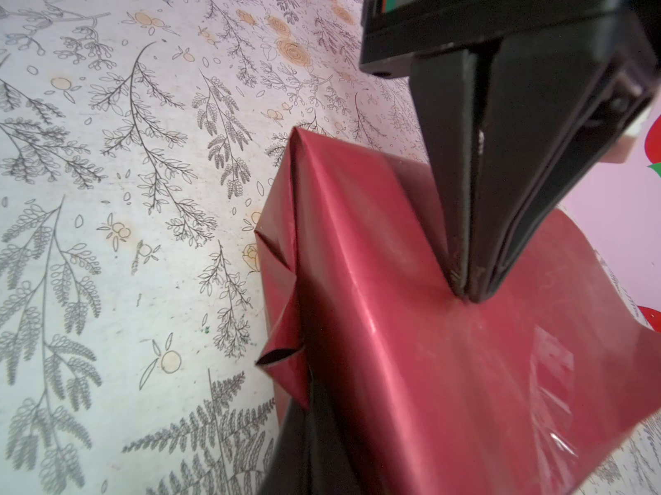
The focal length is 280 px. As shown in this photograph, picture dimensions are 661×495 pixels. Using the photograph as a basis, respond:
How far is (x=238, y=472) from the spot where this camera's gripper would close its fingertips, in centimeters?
5.2

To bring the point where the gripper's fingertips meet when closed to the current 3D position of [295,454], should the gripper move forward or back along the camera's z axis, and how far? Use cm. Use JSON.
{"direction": "back", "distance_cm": 3.0}

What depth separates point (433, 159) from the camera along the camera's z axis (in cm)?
9.3

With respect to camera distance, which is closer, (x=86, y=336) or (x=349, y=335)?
(x=349, y=335)

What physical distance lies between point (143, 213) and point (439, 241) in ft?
0.474

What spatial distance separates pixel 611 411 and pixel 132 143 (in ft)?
0.880

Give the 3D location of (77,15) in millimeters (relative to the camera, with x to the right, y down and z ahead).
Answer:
(-169, -145, 169)

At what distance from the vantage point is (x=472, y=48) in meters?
0.075

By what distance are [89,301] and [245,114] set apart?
0.516 feet

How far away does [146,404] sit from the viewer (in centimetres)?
10.7

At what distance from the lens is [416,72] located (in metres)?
0.086

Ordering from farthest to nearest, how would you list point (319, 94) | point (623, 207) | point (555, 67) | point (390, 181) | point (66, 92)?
point (623, 207) > point (319, 94) > point (66, 92) > point (390, 181) > point (555, 67)

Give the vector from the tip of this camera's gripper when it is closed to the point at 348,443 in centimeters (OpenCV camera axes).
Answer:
(1.3, 0.5, -1.3)

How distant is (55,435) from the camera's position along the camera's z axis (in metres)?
0.091

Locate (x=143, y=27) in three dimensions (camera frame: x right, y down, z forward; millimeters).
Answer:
(-141, -155, 194)

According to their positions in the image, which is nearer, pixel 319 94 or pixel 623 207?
pixel 319 94

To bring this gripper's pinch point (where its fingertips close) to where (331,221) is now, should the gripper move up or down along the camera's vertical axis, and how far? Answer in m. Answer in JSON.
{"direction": "up", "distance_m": 0.056}

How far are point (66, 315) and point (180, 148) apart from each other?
104 mm

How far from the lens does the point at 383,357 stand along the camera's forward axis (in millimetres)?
78

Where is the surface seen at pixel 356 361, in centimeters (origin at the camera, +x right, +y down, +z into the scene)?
(0.7, 3.0, 8.0)

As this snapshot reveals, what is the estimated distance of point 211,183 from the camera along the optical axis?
0.545 feet

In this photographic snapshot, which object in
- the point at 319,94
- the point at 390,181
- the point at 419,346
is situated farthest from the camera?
the point at 319,94

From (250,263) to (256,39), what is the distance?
227mm

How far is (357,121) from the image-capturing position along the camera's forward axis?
28.9 cm

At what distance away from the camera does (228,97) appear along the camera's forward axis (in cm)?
20.8

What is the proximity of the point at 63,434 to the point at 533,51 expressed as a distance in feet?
0.575
